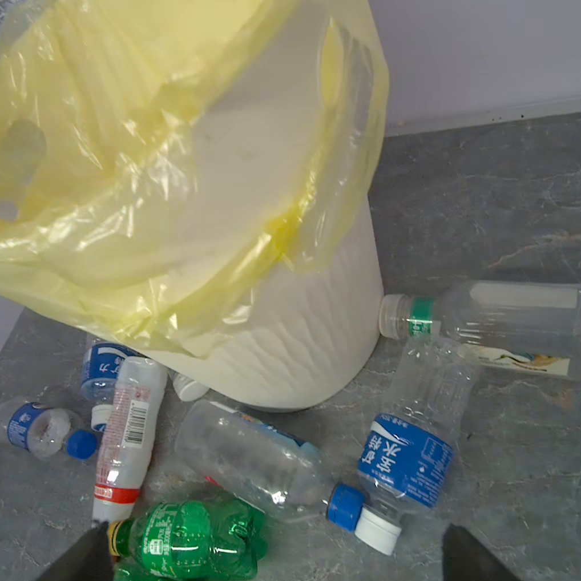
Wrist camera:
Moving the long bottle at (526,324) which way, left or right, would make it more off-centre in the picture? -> right
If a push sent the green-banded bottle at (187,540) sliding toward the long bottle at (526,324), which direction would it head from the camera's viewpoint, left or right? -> right
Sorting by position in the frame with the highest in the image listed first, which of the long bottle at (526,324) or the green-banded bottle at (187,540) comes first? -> the long bottle
